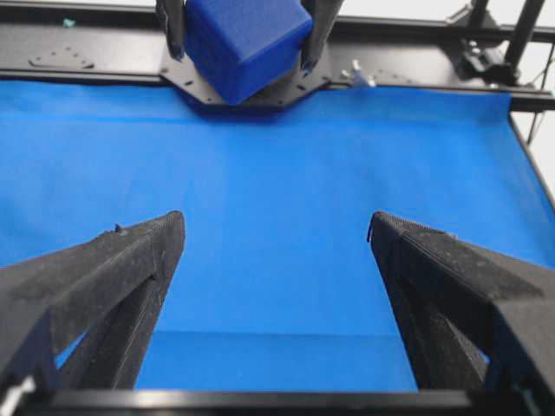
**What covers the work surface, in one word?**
Cloth

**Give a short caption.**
Black gripper fingers reach over a blue work surface, with a blue block near the black frame at the back.

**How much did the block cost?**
I can't tell what the block cost from a photo.

**Looking at this photo, what's the depth of point 334,205? No need to be exact.**
The depth is 50 cm.

**From the camera's point of view, is the block at 244,39 or point 368,86 farther away?**
It's point 368,86.

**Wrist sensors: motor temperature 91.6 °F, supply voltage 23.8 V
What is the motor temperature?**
The motor temperature reads 91.6 °F.

